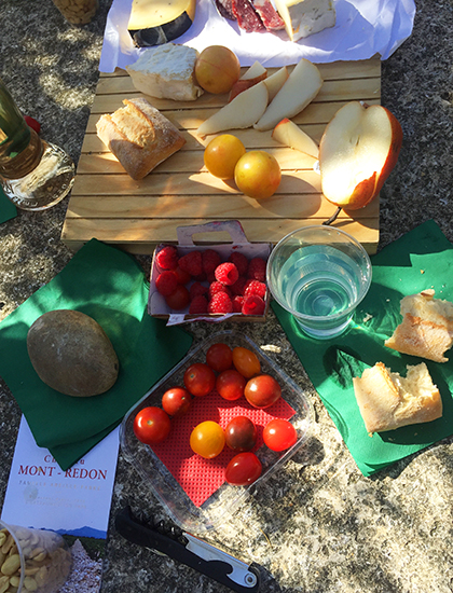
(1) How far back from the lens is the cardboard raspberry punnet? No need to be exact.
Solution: 0.53 m
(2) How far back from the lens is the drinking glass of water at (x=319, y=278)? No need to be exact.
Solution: 0.53 m
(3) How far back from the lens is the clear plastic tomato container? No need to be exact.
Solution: 0.51 m
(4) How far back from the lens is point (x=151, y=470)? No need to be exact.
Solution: 0.51 m
